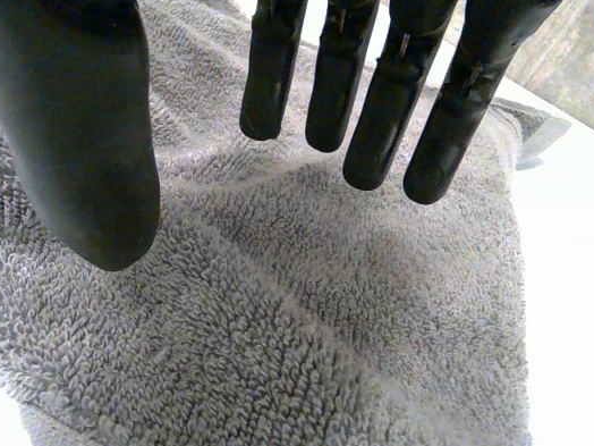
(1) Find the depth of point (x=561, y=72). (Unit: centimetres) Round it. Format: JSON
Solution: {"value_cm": 63}
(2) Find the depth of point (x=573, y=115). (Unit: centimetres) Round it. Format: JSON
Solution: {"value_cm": 63}
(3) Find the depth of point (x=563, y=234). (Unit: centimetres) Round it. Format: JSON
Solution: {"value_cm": 41}
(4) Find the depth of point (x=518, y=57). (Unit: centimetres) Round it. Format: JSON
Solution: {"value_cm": 66}
